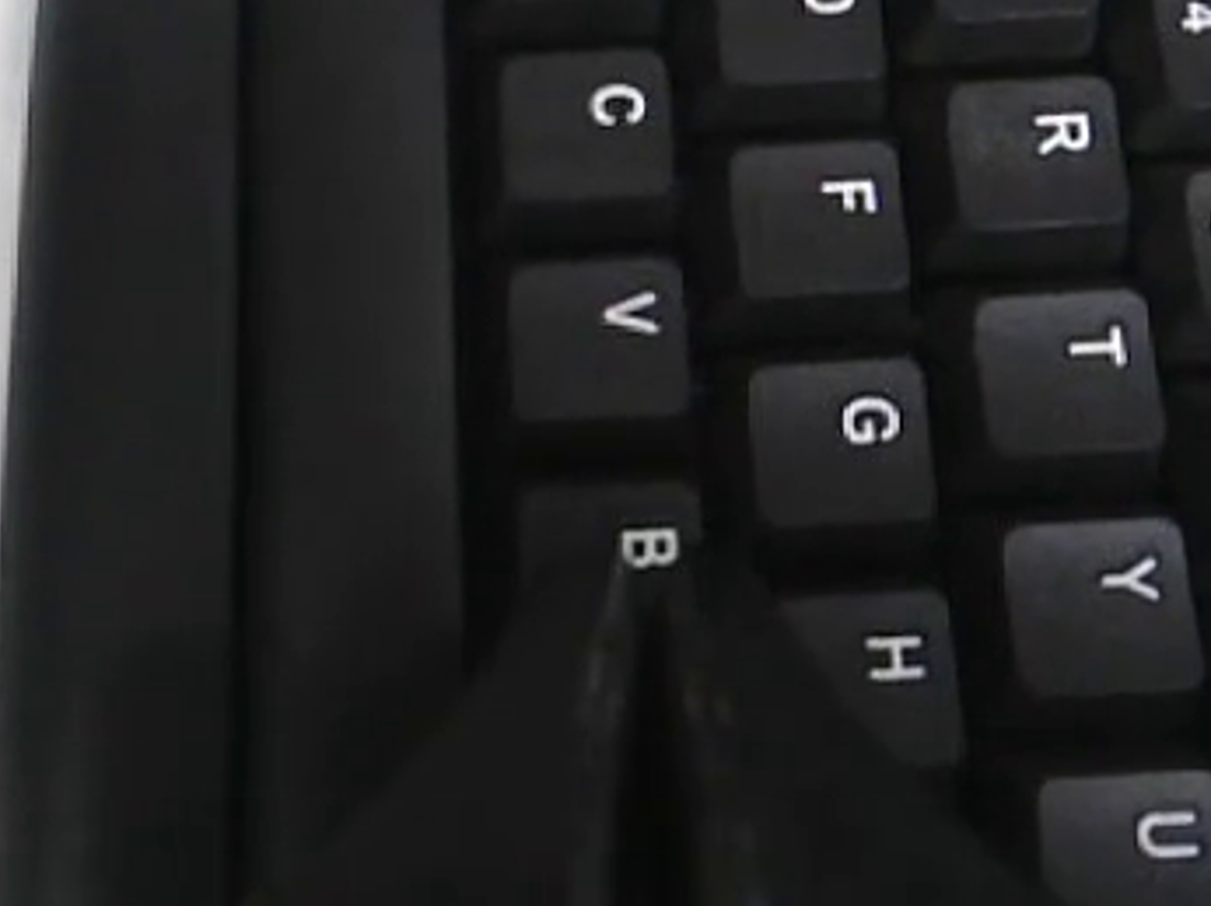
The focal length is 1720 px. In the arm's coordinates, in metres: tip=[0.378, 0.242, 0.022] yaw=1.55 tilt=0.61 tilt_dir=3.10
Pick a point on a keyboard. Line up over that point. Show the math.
Keyboard: at (925, 61)
Going straight down, the gripper lands at: (639, 758)
Gap right in the picture ≈ 0.025 m
Gap up in the picture ≈ 0.059 m
Picture right, in the arm's axes = (cos(yaw), sin(yaw)) = (cos(1.55), sin(1.55)) = (0.021, 1.000)
Picture up, in the arm's axes = (-sin(yaw), cos(yaw)) = (-1.000, 0.021)
Move = gap right · picture right + gap up · picture up = 0.025 · (0.021, 1.000) + 0.059 · (-1.000, 0.021) = (-0.058, 0.026) m
New position = tip + move = (0.378, 0.242) + (-0.058, 0.026) = (0.320, 0.268) m
Length of the move = √((-0.058)² + 0.026²) = 0.064 m
Lined up before moving (within 0.02 m)? 0.064 ≥ 0.02, so no
